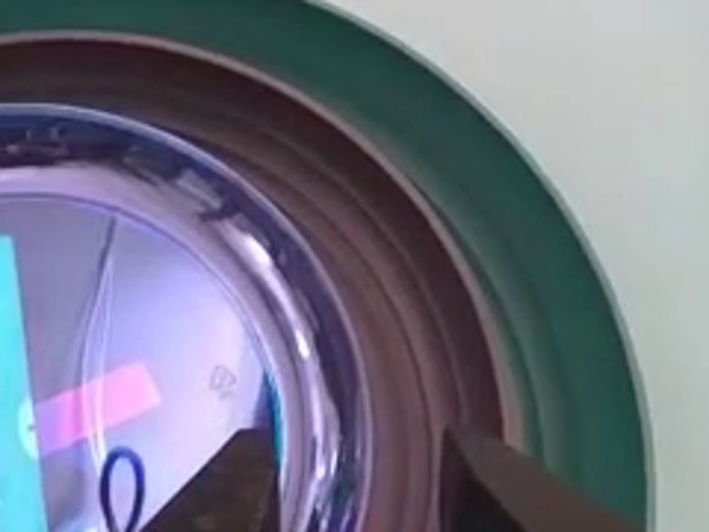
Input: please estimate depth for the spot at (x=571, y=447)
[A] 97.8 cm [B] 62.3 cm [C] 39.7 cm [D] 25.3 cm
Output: D
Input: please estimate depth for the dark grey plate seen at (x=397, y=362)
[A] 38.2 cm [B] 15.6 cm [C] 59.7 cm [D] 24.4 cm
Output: D
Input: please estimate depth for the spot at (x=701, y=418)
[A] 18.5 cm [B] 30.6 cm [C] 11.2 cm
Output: B
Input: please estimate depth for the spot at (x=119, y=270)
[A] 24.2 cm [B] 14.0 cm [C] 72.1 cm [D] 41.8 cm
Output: A
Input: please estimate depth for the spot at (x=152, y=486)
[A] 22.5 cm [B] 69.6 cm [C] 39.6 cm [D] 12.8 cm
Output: A
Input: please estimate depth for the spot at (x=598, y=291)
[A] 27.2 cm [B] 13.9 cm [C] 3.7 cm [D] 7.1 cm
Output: A
